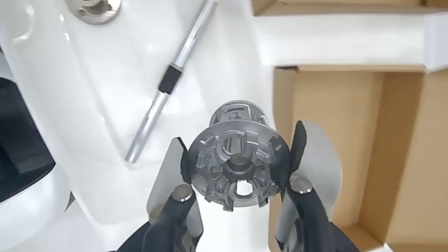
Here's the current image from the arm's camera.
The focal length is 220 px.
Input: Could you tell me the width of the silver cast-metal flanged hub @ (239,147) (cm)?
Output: Around 4.9 cm.
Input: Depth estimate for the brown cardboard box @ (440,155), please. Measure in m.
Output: Around 0.315 m.
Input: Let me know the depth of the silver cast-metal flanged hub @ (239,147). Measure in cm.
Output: Around 11.0 cm.
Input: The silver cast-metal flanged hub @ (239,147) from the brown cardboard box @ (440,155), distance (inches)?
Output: Around 14.3 in.
